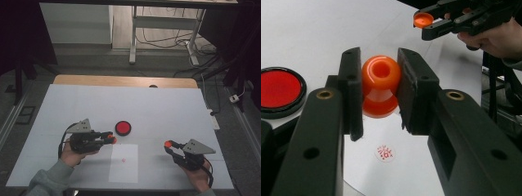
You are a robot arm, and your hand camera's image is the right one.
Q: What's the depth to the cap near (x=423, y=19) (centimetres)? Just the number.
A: 28.2
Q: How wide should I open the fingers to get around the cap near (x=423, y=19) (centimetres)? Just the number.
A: 2.7
